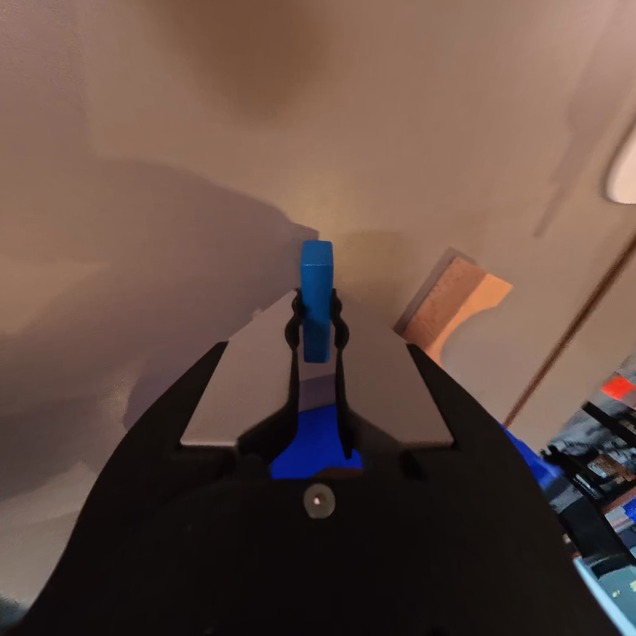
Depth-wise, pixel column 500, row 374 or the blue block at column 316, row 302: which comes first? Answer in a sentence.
In this photo, of pixel column 500, row 374 and the blue block at column 316, row 302, the one closer to the camera is the blue block at column 316, row 302.

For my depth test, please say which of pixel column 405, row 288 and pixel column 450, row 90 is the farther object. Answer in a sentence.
Looking at pixel column 405, row 288 and pixel column 450, row 90, the one further back is pixel column 405, row 288.

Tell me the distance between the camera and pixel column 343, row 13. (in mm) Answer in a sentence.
As far as I can tell, pixel column 343, row 13 is 101 millimetres from the camera.

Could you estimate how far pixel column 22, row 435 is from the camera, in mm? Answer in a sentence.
From the viewpoint of this photo, pixel column 22, row 435 is 162 millimetres away.

